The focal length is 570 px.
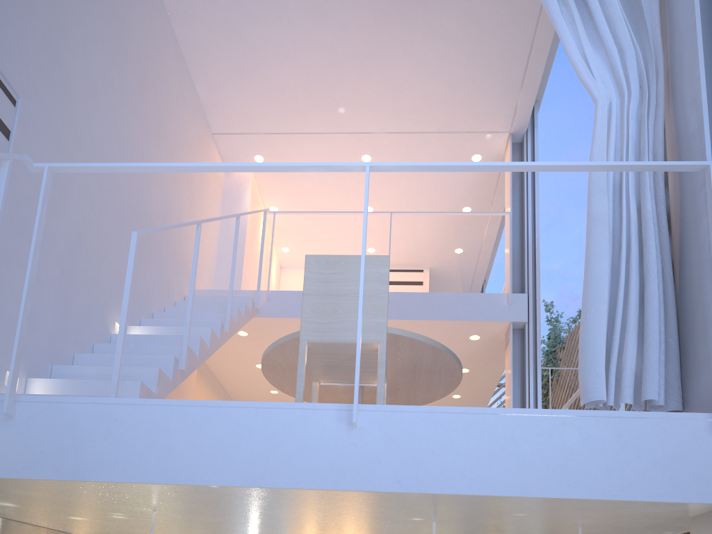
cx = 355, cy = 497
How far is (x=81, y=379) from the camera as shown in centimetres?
177

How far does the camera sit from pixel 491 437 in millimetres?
1037

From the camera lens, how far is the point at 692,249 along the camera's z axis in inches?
45.7

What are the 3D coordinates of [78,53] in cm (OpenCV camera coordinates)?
(-97, -154, 199)

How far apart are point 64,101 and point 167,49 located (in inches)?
44.5

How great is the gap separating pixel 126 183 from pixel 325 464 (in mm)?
2021

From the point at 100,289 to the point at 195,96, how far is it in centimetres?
165

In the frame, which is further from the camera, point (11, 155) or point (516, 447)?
point (11, 155)

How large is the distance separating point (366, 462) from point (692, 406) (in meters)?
0.67

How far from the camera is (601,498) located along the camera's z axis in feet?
3.29

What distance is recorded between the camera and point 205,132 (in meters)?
3.27

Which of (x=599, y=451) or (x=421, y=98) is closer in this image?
(x=599, y=451)

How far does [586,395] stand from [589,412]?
132mm

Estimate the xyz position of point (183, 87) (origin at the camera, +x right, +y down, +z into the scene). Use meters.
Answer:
(-0.88, -2.10, 2.93)

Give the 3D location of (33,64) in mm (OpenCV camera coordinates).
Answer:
(-990, -1327, 1754)

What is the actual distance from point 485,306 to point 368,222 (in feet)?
5.01

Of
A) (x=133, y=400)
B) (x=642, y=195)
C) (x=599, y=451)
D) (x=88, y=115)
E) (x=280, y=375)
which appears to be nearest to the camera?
(x=599, y=451)

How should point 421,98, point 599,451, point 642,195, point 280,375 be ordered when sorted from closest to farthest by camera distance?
point 599,451
point 642,195
point 280,375
point 421,98

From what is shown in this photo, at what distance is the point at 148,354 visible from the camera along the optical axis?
79.3 inches

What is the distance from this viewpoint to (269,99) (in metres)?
3.14

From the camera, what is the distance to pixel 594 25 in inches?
53.0

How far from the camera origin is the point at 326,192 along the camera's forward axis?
12.6 feet
